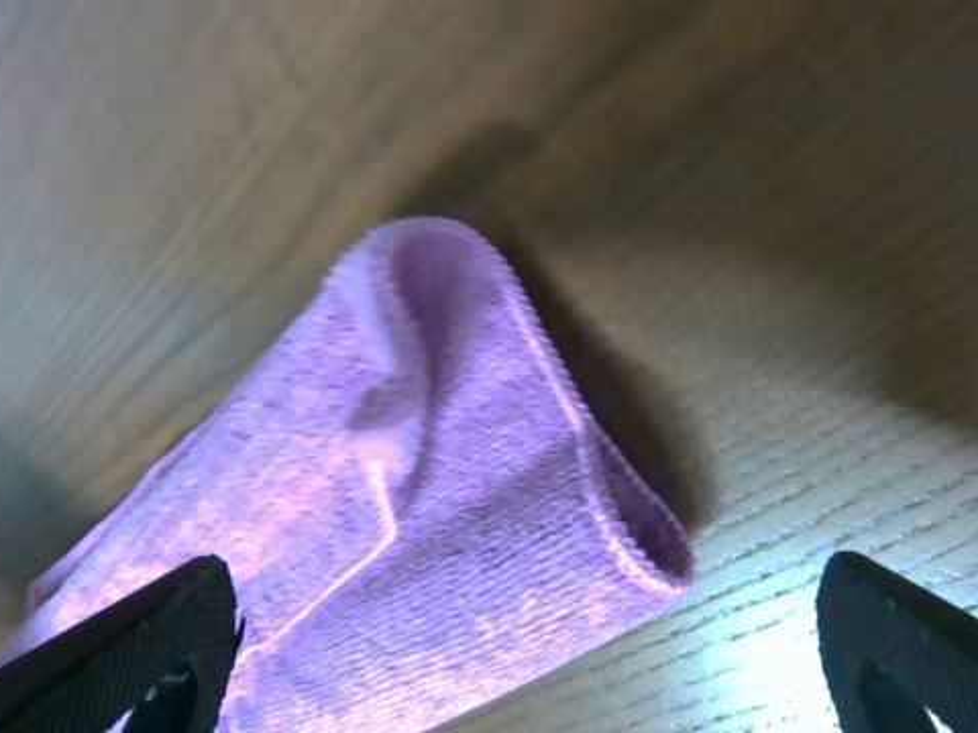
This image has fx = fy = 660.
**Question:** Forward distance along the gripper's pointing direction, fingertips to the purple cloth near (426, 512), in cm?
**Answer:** About 6.0 cm.

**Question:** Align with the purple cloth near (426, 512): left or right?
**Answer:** left

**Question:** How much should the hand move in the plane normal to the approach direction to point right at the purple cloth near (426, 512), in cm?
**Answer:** 2.2 cm to the left; 2.9 cm down.

